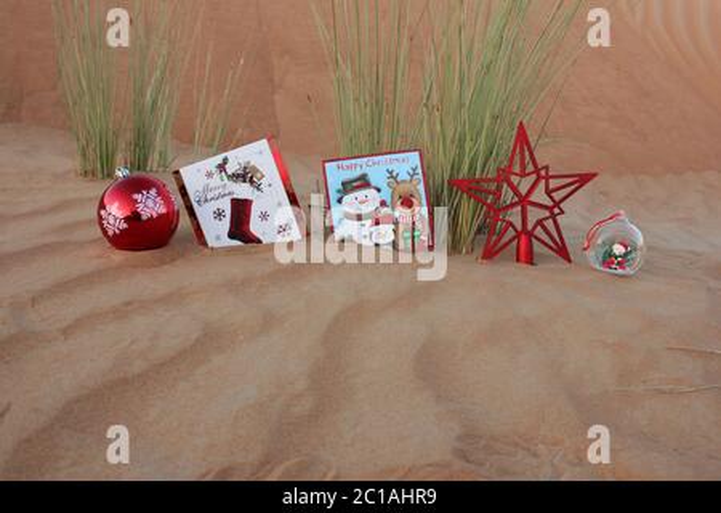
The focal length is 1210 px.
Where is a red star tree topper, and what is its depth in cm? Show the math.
Location: (524, 202)
Edge pixels: (523, 124), (526, 263)
Size in pixels = √((526 − 523)² + (263 − 124)²) = 139 px
Real size ≈ 18.5 cm
Depth = focal length × real size / size in pixels = 1210 × 18.5 / 139 = 161.0 cm
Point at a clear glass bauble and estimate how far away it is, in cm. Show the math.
Location: (616, 246)
Edge pixels: (596, 223), (636, 271)
Size in pixels = √((636 − 596)² + (271 − 223)²) = 62 px
Real size ≈ 8.0 cm
Depth = focal length × real size / size in pixels = 1210 × 8.0 / 62 = 156.1 cm
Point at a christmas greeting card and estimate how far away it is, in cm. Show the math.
Location: (241, 197)
Edge pixels: (180, 189), (297, 204)
Size in pixels = √((297 − 180)² + (204 − 189)²) = 118 px
Real size ≈ 15.6 cm
Depth = focal length × real size / size in pixels = 1210 × 15.6 / 118 = 160.0 cm
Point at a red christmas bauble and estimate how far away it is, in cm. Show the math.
Location: (138, 212)
Edge pixels: (100, 201), (177, 226)
Size in pixels = √((177 − 100)² + (226 − 201)²) = 81 px
Real size ≈ 10.2 cm
Depth = focal length × real size / size in pixels = 1210 × 10.2 / 81 = 152.4 cm
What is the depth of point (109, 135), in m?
1.901
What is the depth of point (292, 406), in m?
1.222
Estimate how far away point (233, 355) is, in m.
1.299
